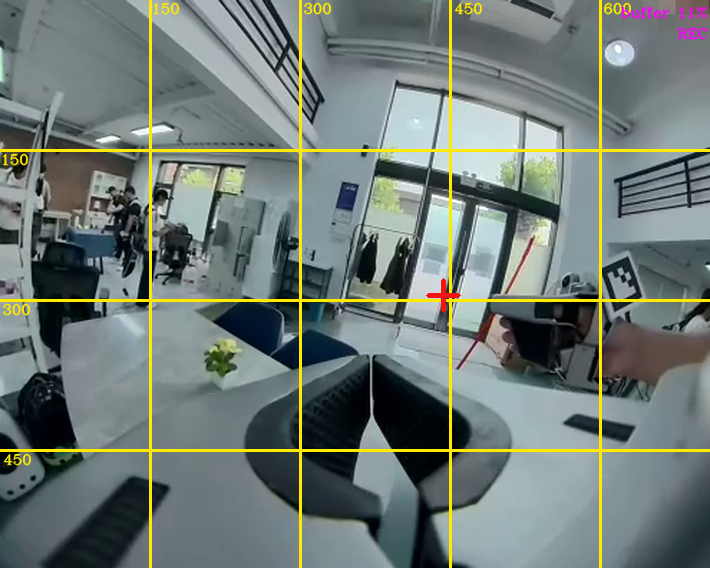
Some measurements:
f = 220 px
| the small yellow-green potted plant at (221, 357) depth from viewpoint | 0.64 metres |
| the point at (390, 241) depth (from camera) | 3.80 metres |
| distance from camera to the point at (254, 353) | 0.91 metres |
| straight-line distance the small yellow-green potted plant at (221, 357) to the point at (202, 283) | 4.39 metres |
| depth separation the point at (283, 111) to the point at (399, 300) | 1.80 metres |
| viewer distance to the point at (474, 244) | 3.68 metres |
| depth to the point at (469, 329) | 3.93 metres |
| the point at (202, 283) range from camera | 4.07 metres |
